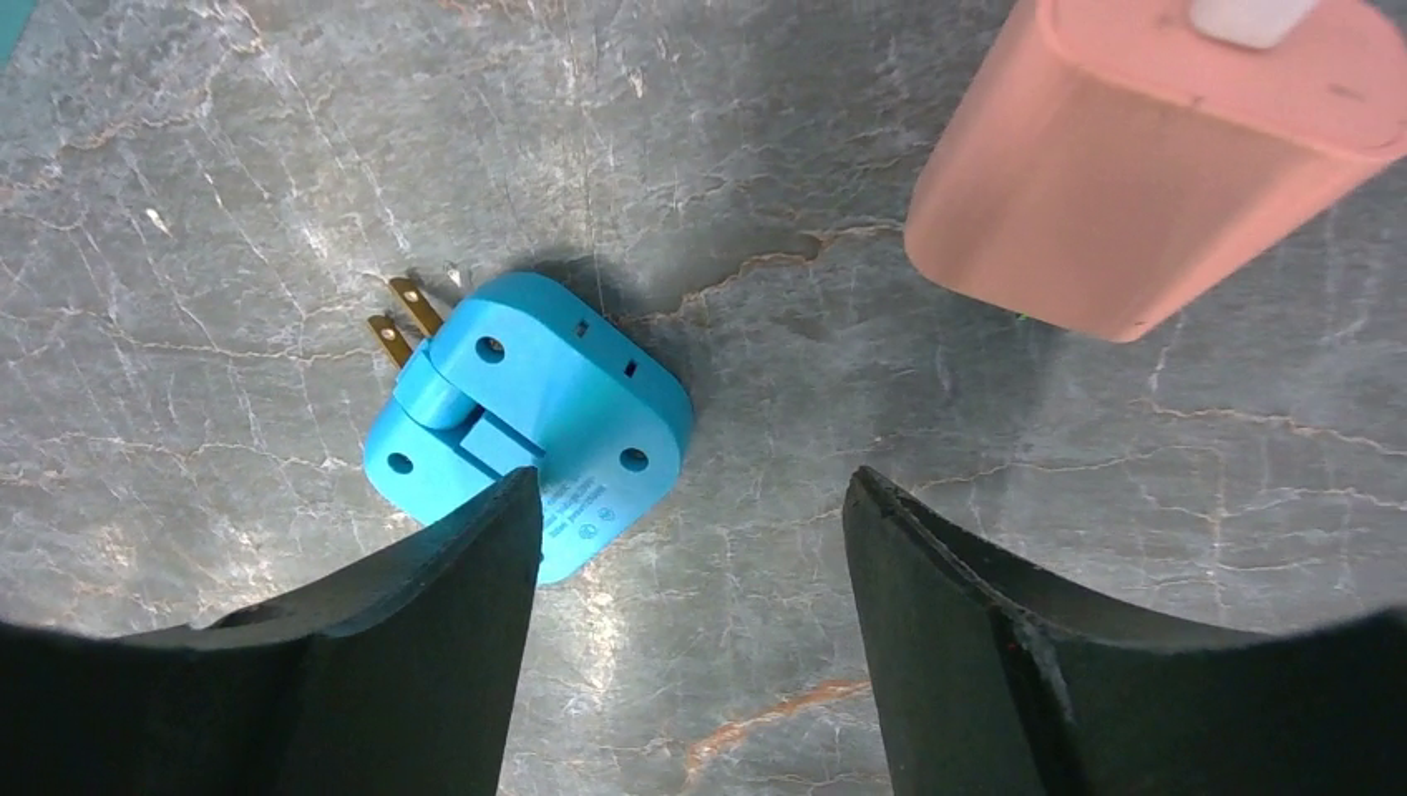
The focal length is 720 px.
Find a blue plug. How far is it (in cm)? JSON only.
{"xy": [530, 390], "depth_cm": 14.2}
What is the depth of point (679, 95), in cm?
12.6
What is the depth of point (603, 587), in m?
0.190
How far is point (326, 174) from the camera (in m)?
0.148
